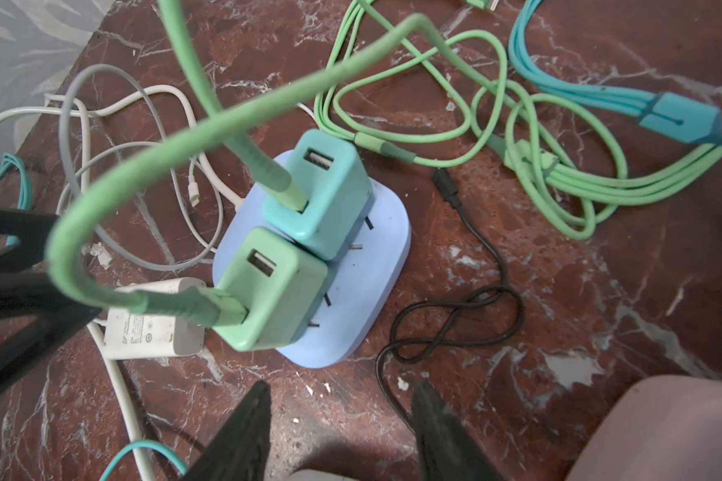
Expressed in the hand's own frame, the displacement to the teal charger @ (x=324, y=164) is 0.1 inches to the left, 2.4 inches up and 1.8 inches forward.
